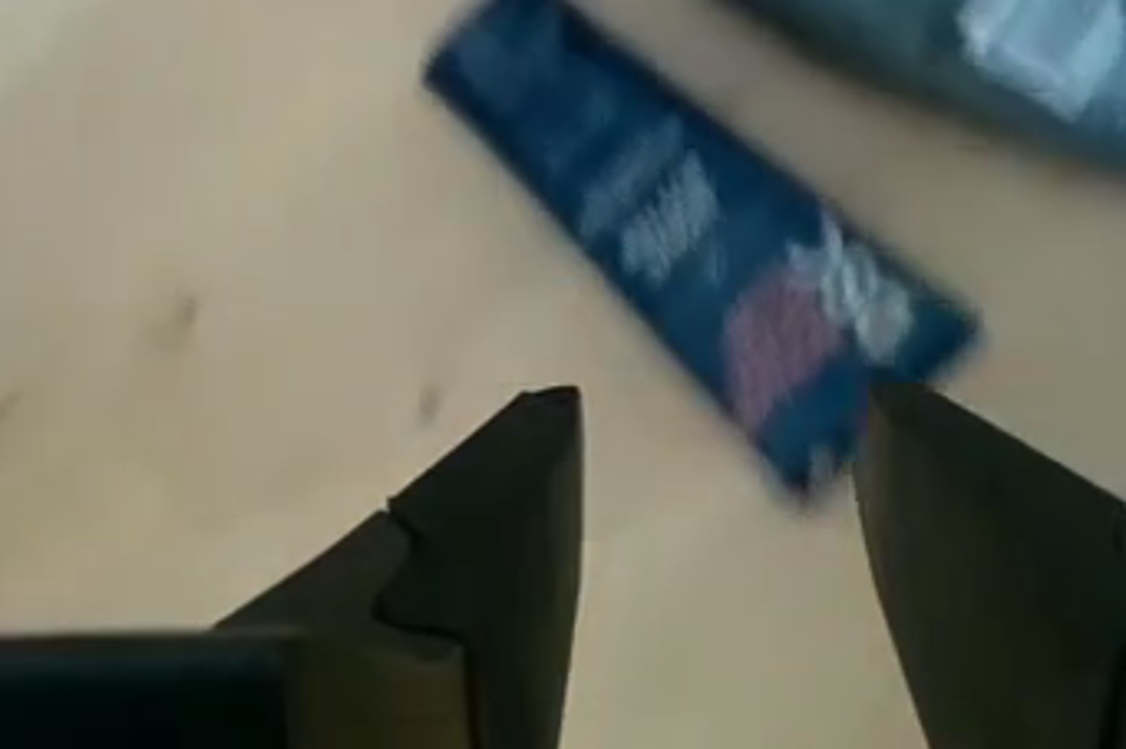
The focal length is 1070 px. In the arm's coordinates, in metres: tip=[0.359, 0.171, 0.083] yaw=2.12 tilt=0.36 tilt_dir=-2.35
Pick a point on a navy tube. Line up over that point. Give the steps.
Navy tube: pixel (685, 229)
Going straight down, the gripper lands at: (712, 335)
Error right in the picture ≈ -0.004 m
Error up in the picture ≈ 0.018 m
Picture right, in the arm's axes = (cos(yaw), sin(yaw)) = (cos(2.12), sin(2.12)) = (-0.522, 0.853)
Picture up, in the arm's axes = (-sin(yaw), cos(yaw)) = (-0.853, -0.522)
Move = error right × picture right + error up × picture up = -0.004 × (-0.522, 0.853) + 0.018 × (-0.853, -0.522) = (-0.013, -0.013) m
Goal = tip + move = (0.359, 0.171) + (-0.013, -0.013) = (0.346, 0.158) m
Length of the move = √((-0.013)² + (-0.013)²) = 0.018 m
Already lined up (within 0.02 m)? 0.018 < 0.02, so yes
